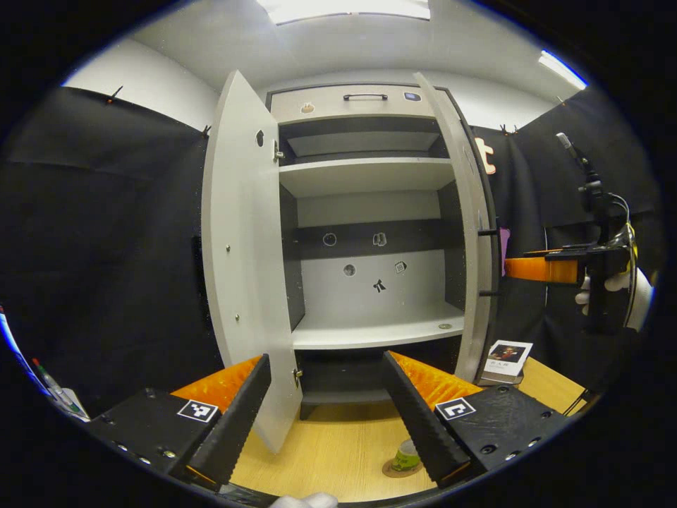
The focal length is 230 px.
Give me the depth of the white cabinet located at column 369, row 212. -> 72.7 cm
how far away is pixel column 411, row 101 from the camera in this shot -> 44.4 cm
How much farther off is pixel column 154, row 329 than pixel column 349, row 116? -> 18.1 cm
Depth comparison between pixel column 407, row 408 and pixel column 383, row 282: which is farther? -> pixel column 383, row 282
